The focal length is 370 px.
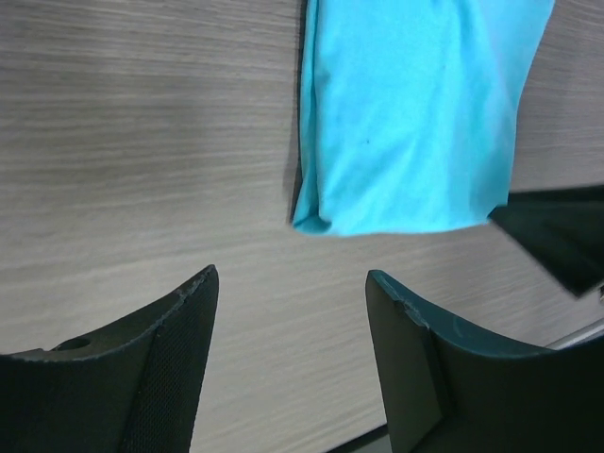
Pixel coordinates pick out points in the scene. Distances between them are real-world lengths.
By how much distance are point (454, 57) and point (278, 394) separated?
0.276 m

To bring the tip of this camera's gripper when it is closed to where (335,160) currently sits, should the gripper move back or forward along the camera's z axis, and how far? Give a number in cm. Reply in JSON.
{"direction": "forward", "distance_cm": 6.9}

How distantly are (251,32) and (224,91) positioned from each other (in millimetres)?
32

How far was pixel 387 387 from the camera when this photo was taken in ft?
0.380

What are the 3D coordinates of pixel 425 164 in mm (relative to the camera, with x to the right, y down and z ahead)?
(88, -46, 266)

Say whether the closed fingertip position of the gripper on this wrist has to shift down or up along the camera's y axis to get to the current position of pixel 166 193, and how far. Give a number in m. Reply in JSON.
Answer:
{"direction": "up", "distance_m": 0.036}

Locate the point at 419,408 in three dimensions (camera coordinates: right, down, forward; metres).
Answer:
(0.028, 0.043, 0.087)

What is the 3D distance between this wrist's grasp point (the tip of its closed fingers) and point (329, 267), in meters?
0.122

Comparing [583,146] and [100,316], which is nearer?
[100,316]

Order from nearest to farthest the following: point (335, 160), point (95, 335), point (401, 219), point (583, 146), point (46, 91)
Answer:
point (95, 335) < point (46, 91) < point (335, 160) < point (401, 219) < point (583, 146)

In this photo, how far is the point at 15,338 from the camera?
18.1 centimetres

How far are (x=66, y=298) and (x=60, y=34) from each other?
0.403 ft

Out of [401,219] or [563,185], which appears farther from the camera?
[563,185]

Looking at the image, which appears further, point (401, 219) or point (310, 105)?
point (401, 219)

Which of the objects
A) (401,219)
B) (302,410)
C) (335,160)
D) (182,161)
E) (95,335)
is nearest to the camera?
(95,335)

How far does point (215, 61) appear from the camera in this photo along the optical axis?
0.183 metres

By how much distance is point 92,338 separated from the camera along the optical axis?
77 millimetres

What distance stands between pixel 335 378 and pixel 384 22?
270 mm

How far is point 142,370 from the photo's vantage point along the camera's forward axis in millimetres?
74

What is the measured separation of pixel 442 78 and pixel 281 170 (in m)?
0.131

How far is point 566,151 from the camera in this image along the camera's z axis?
37.4 cm

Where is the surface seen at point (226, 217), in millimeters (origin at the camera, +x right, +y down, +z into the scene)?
(-44, -6, 214)

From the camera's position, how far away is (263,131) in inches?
8.19

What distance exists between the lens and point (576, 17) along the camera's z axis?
308mm

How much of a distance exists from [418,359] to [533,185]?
1.156 feet

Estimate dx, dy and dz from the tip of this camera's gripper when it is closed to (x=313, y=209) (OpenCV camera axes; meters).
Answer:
(0.010, -0.030, 0.083)

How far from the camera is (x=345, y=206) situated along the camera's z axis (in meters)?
0.228
